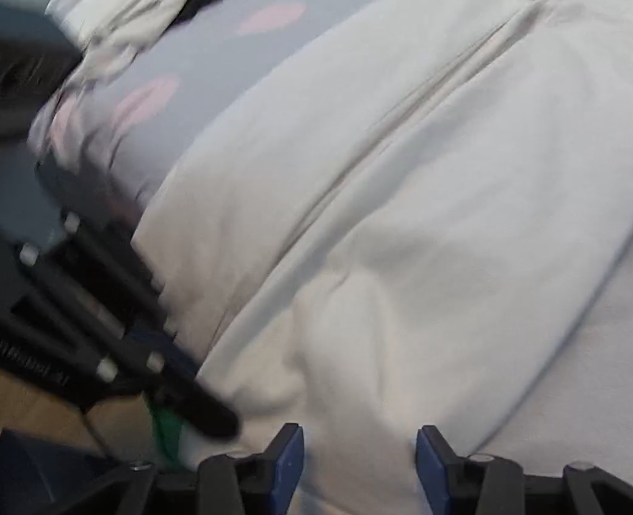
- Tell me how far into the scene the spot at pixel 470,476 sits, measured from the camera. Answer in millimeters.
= 79
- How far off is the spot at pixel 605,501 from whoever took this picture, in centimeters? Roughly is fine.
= 6
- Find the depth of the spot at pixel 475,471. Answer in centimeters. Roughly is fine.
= 8
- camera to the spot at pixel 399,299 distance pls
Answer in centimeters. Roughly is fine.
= 19
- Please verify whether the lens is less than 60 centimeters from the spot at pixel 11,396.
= nope
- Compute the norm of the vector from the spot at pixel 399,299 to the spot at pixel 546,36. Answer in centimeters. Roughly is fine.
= 22
